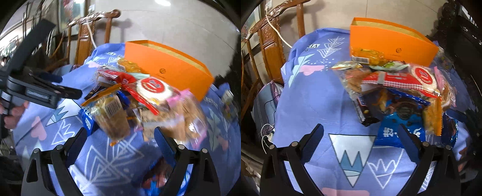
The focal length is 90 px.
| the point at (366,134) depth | 0.165 m |
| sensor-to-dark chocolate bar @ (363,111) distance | 0.171 m |
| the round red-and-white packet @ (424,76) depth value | 0.158 m |
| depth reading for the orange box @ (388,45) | 0.243 m |
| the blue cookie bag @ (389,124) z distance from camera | 0.140 m |
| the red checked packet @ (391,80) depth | 0.135 m |
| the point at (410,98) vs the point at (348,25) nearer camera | the point at (410,98) |
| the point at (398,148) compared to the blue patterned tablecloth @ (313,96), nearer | the point at (398,148) |
